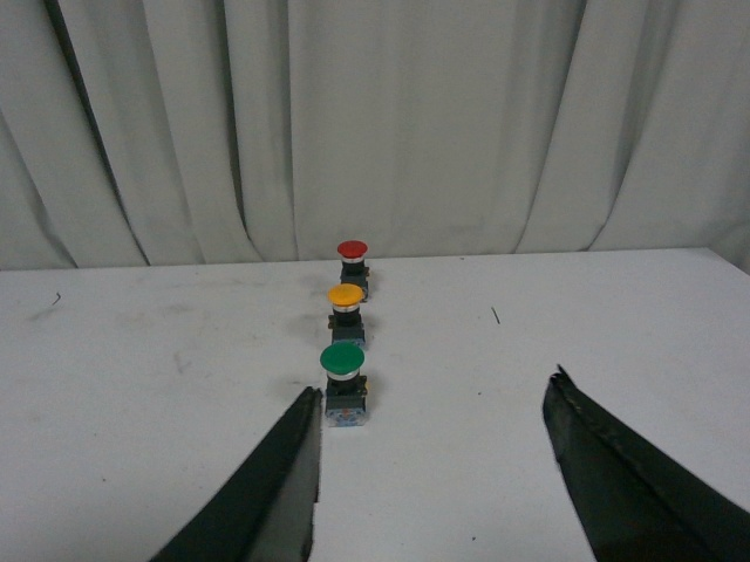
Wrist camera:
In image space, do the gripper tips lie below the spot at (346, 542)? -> No
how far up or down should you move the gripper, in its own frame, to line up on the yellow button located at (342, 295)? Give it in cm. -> Down: 18.2 cm
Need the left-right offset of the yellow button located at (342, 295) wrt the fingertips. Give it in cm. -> Left: 4.4 cm
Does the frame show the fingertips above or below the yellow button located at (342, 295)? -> Below
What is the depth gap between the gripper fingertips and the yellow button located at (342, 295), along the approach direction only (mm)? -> 340 mm
